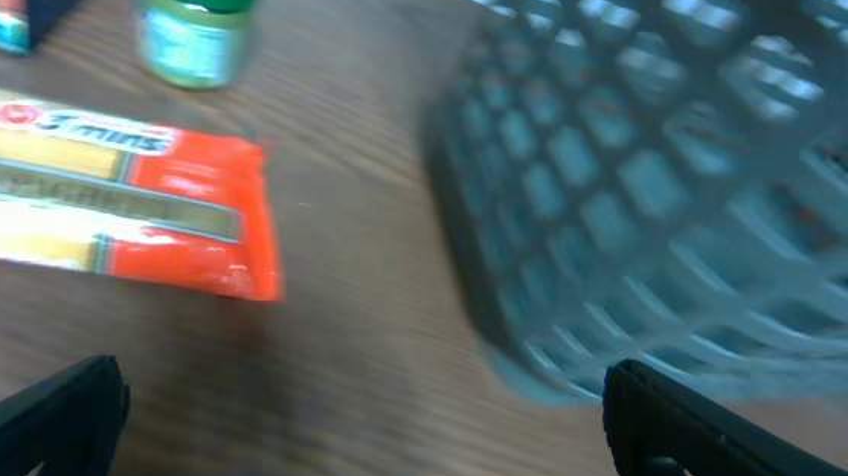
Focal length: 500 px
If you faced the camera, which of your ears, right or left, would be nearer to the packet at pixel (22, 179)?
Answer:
right
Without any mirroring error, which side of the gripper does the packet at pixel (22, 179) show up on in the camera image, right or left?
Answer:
left
